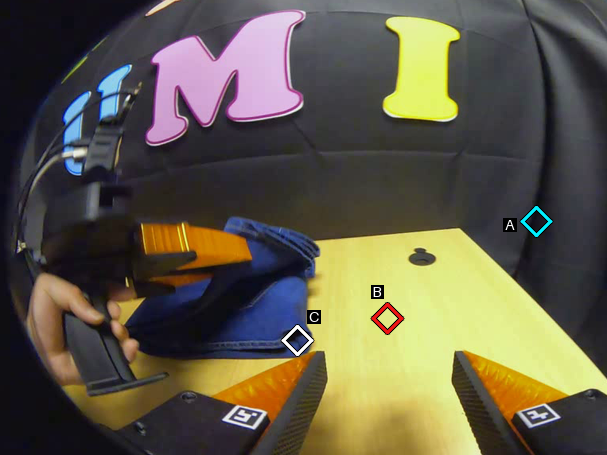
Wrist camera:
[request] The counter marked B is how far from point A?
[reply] 51.5 cm.
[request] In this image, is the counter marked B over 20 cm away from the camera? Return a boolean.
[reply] True
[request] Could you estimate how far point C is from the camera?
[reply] 27.5 cm.
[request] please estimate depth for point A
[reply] 43.9 cm.
